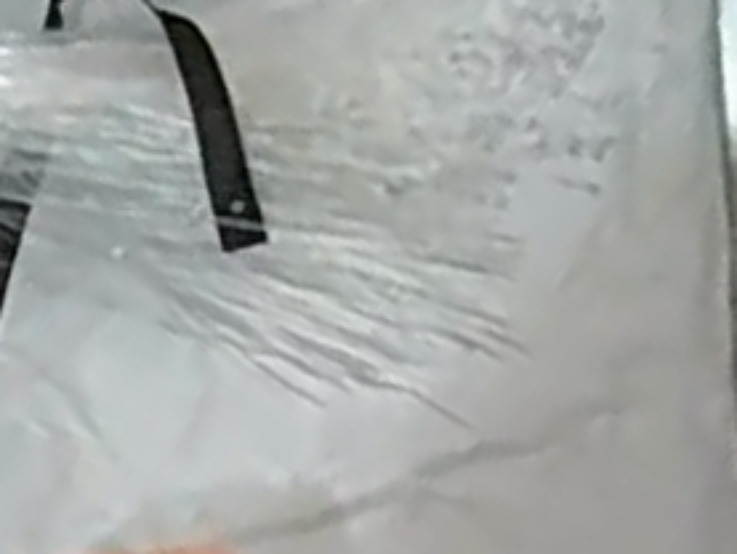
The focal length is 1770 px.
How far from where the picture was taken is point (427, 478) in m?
0.533

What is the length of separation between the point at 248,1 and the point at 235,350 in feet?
0.455

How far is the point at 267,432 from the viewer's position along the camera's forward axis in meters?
0.538

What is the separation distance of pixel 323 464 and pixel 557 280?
0.105m

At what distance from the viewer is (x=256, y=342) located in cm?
55.5

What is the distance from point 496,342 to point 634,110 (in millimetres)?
114

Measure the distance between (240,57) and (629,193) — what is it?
0.448 feet

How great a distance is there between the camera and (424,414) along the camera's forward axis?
0.547m

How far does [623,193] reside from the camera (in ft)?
2.005

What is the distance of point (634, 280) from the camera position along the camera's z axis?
0.589 meters

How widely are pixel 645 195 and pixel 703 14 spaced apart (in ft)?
0.295

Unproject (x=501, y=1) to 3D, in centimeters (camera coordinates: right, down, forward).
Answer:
(4.5, -9.5, 63.1)

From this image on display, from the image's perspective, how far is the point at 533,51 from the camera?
0.629 m

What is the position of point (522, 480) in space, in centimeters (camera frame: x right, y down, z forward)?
(4.4, 6.0, 53.4)

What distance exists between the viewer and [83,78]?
1.997 feet

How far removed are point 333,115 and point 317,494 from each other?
0.456ft

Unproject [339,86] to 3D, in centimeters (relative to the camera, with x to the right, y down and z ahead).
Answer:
(-1.0, -6.4, 60.5)

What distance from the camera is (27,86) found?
1.992 feet
